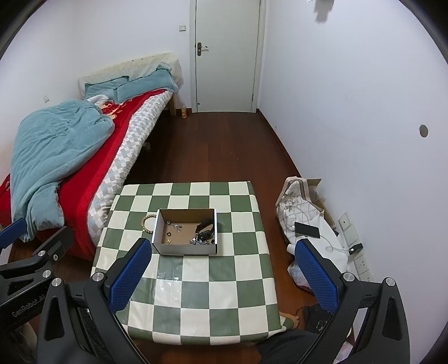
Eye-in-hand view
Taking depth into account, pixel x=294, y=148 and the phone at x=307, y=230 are 81.3 centimetres apart.
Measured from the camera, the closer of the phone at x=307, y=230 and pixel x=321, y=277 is pixel x=321, y=277.
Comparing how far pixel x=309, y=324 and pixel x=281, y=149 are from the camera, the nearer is pixel x=309, y=324.
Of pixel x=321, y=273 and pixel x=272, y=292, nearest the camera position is pixel x=321, y=273.
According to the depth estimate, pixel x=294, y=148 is 136.9 centimetres from the camera.
